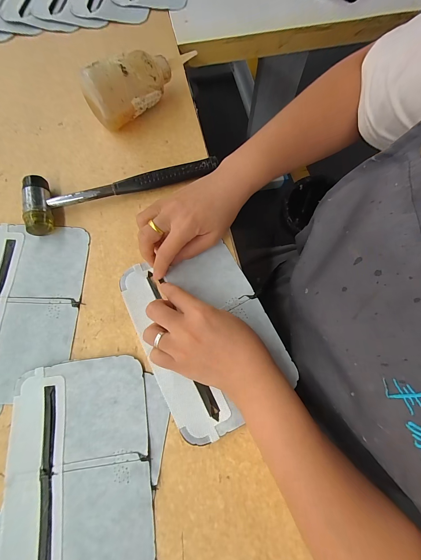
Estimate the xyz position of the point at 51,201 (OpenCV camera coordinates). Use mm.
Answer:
(-188, -93, 297)

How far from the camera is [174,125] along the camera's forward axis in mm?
351

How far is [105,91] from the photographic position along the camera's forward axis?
29.4 cm

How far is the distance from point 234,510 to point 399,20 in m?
0.73

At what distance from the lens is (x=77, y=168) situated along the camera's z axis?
33.4 centimetres

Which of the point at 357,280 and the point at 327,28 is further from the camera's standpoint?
the point at 327,28

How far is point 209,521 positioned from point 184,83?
0.52 m

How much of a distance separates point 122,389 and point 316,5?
0.67 metres

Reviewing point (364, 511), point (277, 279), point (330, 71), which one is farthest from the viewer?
point (277, 279)

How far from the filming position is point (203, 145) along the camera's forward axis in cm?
33.6

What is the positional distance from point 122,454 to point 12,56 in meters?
0.57

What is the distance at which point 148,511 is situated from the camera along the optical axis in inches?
8.73

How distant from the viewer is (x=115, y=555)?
21.2 centimetres

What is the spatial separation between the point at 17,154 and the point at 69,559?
44.7cm

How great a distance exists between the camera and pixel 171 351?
0.23 metres

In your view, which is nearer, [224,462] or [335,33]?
[224,462]

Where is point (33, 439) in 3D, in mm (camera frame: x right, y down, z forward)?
(-168, 152, 238)

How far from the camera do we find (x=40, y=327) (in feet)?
0.89

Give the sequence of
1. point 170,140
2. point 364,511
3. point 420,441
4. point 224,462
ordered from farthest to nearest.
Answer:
point 170,140 > point 224,462 > point 364,511 > point 420,441

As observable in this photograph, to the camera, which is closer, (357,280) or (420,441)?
(420,441)

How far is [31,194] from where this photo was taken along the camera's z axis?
0.29 m

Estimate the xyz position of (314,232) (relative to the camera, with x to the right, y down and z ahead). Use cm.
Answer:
(9.8, -4.5, 23.7)

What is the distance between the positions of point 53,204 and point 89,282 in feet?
0.35
